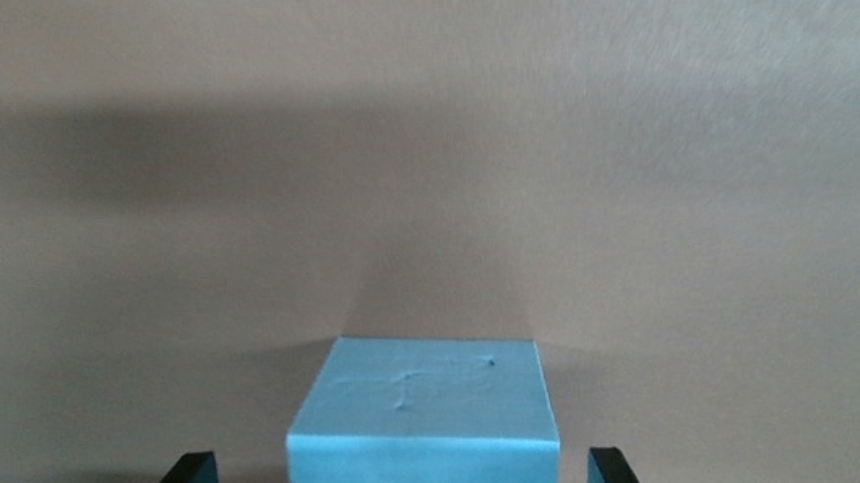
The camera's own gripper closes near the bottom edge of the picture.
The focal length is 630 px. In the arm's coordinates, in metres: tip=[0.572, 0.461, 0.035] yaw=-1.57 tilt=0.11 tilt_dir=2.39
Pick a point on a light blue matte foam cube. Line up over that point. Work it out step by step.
Light blue matte foam cube: pixel (425, 444)
Spot straight below the gripper: (403, 461)
Gap right in the picture: about 0.009 m
Gap up in the picture: about 0.017 m
Picture right, in the arm's axes = (cos(yaw), sin(yaw)) = (cos(-1.57), sin(-1.57)) = (0.001, -1.000)
Picture up, in the arm's axes = (-sin(yaw), cos(yaw)) = (1.000, 0.001)
Move = gap right * picture right + gap up * picture up = 0.009 * (0.001, -1.000) + 0.017 * (1.000, 0.001) = (0.017, -0.009) m
New position = tip + move = (0.572, 0.461) + (0.017, -0.009) = (0.589, 0.452) m
Distance to move = sqrt(0.017^2 + (-0.009)^2) = 0.019 m
Lined up before the move (within 0.02 m)? 0.019 < 0.02, so yes
